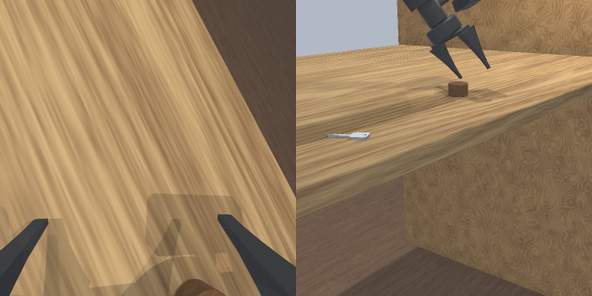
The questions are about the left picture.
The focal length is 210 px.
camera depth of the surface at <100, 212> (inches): 5.7
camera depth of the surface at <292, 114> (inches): 64.7
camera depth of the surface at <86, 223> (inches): 5.5
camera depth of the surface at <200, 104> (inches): 7.9
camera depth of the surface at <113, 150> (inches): 6.2
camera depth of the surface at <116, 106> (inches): 6.6
